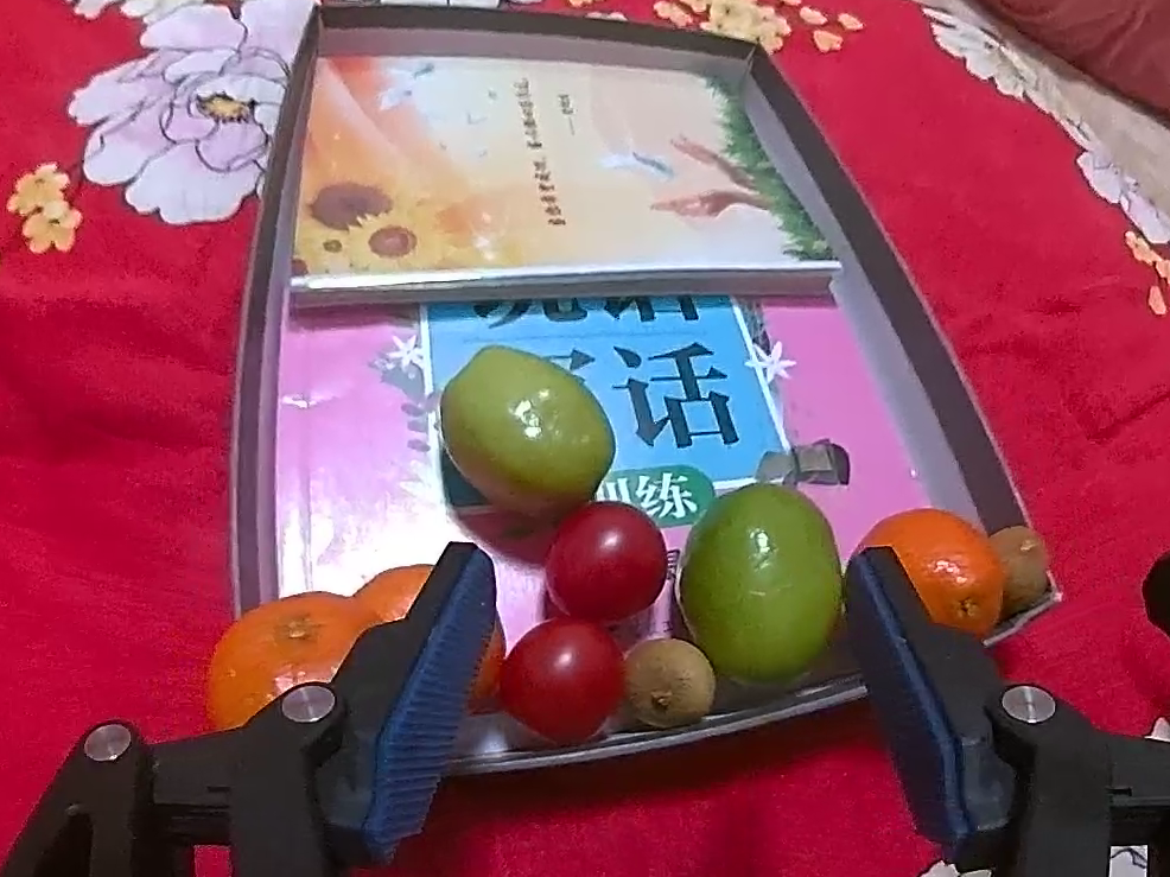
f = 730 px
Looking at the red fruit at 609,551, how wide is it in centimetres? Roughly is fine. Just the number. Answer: 3
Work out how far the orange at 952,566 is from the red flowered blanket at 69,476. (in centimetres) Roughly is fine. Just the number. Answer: 25
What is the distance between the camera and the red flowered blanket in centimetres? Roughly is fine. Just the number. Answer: 16
